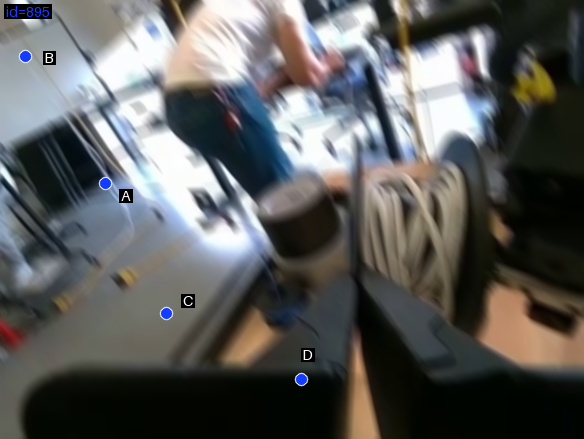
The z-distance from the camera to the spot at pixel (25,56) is 3.61 m.
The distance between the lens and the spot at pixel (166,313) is 2.24 m.
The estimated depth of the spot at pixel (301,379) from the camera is 0.03 m.
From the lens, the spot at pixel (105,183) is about 4.91 m away.
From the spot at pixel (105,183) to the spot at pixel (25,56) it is 1.64 m.
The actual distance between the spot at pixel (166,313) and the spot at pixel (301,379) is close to 2.36 m.
